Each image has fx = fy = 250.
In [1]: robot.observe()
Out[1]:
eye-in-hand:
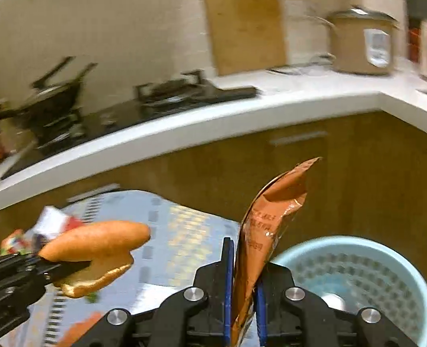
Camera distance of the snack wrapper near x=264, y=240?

3.3 inches.

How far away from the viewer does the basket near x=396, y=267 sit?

11.3 inches.

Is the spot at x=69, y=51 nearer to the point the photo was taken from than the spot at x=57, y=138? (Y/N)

N.

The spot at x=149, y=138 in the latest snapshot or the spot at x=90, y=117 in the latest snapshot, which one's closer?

The spot at x=149, y=138 in the latest snapshot.

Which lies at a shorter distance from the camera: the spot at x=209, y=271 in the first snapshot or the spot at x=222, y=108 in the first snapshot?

The spot at x=209, y=271 in the first snapshot.

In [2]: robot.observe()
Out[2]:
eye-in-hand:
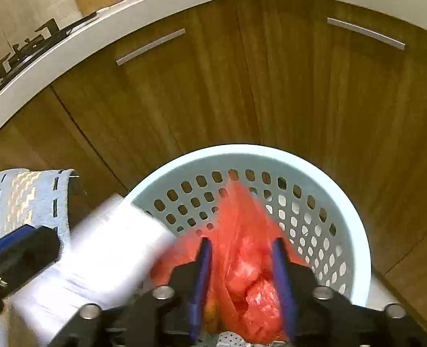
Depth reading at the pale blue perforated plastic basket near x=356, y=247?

6.6 inches.

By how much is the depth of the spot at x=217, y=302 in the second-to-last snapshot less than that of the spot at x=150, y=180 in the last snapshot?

8.5 inches.

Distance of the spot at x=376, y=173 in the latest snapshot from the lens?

16.9 inches.

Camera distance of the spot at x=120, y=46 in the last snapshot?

15.2 inches.

